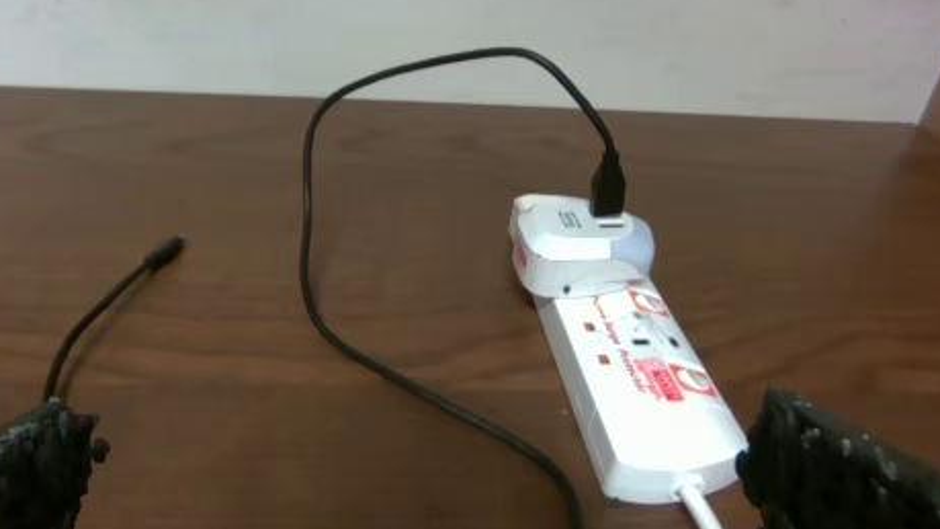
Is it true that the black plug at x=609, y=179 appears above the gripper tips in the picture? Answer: yes
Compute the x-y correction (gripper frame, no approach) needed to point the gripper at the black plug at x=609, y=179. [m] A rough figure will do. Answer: 0.10 right, 0.05 down
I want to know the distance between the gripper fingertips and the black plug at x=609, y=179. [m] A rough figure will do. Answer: 0.27
